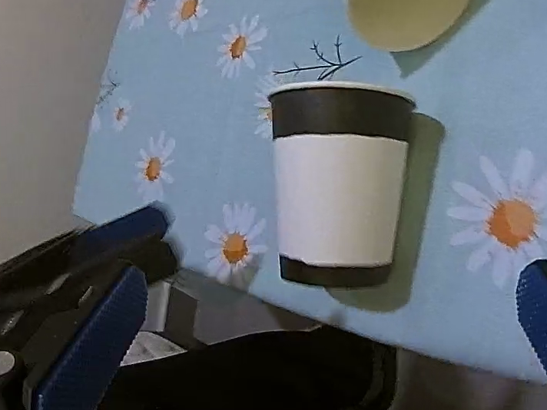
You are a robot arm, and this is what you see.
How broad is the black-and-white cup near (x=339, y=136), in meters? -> 0.060
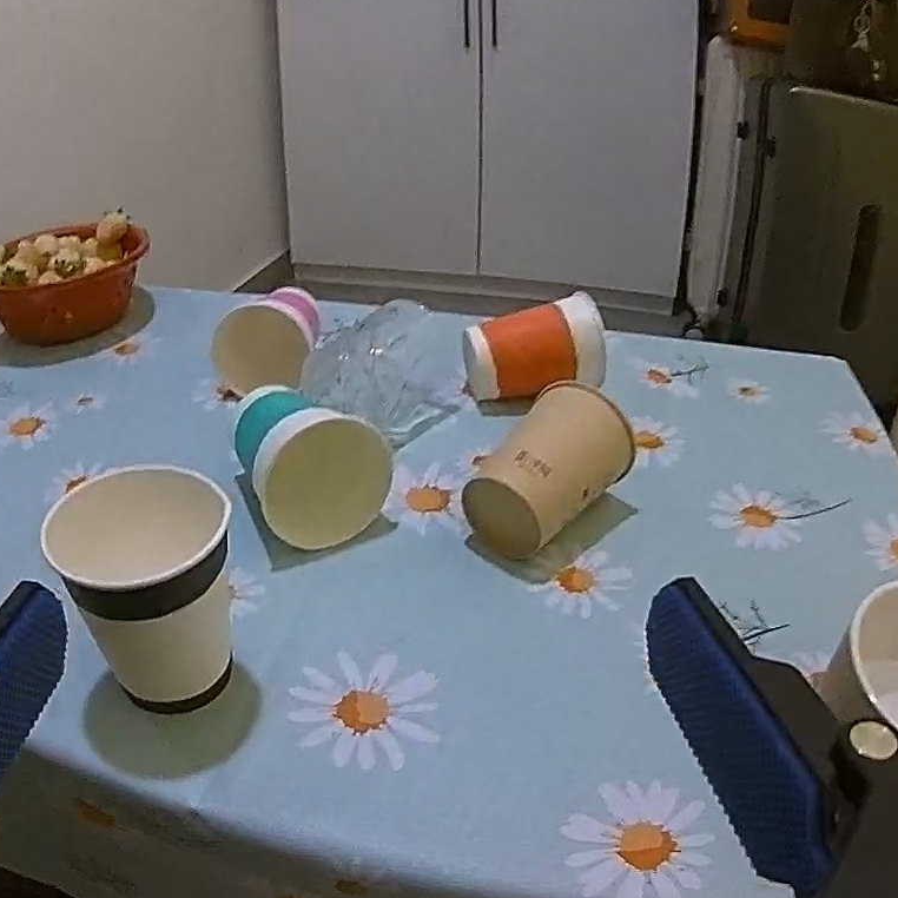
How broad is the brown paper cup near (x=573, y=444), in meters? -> 0.057
